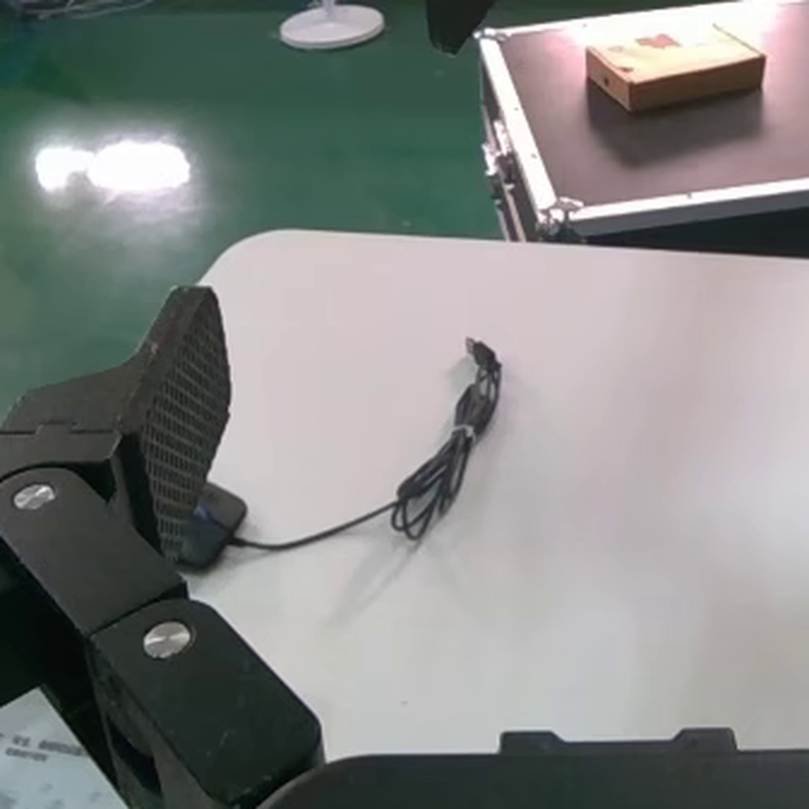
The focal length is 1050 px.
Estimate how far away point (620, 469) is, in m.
0.626
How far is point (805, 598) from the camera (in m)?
0.543
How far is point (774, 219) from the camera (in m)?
1.465
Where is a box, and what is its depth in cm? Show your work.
Pixel: (675, 68)
Edges: (592, 81), (763, 53)
Size in pixels = sqrt((763 - 592)^2 + (81 - 53)^2) = 173 px
Physical size: about 28.6 cm
Distance from the camera = focal length * physical size / size in pixels = 1050 * 28.6 / 173 = 173.6 cm
